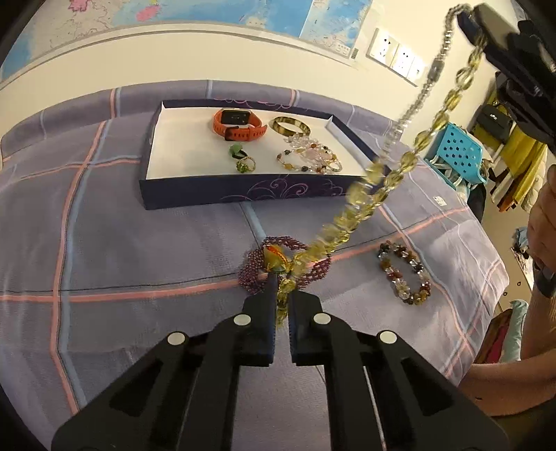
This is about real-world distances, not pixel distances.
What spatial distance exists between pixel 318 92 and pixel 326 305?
43.5cm

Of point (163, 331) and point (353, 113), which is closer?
point (163, 331)

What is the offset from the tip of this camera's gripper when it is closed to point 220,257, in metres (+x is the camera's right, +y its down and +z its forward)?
(-0.042, -0.011, 0.017)

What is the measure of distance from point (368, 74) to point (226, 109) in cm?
38.2

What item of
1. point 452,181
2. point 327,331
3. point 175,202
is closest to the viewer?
point 327,331

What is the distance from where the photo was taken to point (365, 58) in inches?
14.00

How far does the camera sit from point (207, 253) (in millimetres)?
146

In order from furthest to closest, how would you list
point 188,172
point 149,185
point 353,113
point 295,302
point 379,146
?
point 353,113, point 379,146, point 188,172, point 149,185, point 295,302

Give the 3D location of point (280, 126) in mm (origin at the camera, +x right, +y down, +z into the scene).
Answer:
(0, -142, 289)

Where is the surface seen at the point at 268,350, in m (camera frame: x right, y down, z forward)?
(-0.004, 0.043, 0.063)

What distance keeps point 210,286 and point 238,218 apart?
6.4cm

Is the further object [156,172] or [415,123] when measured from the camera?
[415,123]

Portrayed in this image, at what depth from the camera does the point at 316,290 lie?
5.94 inches

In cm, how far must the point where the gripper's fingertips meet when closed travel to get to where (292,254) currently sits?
3.7

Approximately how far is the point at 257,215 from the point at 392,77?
1.822 ft

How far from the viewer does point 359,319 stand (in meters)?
0.142

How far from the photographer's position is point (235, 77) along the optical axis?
0.316 meters

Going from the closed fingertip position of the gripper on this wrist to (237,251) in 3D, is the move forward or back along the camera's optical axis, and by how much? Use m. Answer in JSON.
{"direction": "forward", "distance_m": 0.024}

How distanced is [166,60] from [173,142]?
186mm

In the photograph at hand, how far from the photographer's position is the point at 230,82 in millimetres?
313

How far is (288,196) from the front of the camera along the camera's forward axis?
0.205 meters

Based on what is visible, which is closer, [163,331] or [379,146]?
[163,331]

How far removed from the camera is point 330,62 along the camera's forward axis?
34.9 cm

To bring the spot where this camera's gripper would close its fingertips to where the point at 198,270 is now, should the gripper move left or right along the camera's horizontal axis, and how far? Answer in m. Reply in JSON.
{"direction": "left", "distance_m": 0.055}

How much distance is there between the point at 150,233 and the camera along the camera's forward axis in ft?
0.461

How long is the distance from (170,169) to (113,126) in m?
0.148

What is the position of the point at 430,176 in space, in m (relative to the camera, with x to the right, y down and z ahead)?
(0.356, -0.113, 0.406)
